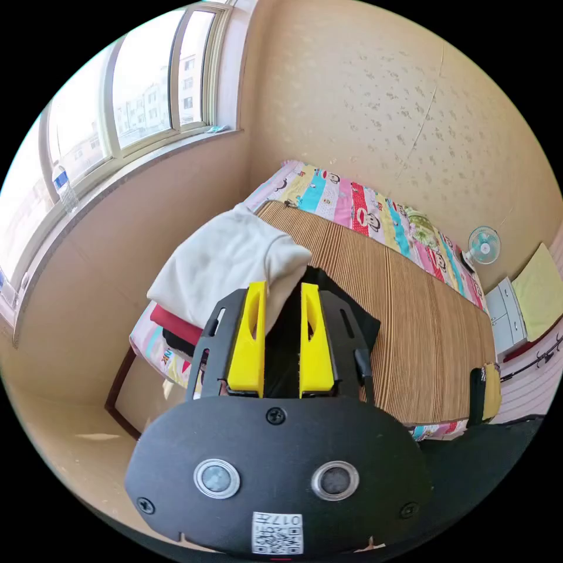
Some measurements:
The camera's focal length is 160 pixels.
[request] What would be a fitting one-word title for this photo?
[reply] Bedroom
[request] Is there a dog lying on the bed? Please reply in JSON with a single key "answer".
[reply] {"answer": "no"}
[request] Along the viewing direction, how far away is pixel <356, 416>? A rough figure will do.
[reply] Depth: 4 cm.
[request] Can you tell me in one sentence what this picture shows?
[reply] A black gripper with yellow fingers is held over folded clothes on a bed covered with a brown slatted mat, in a room with a large curved-looking window and a small fan.
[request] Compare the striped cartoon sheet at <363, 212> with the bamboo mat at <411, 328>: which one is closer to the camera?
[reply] The bamboo mat is in front.
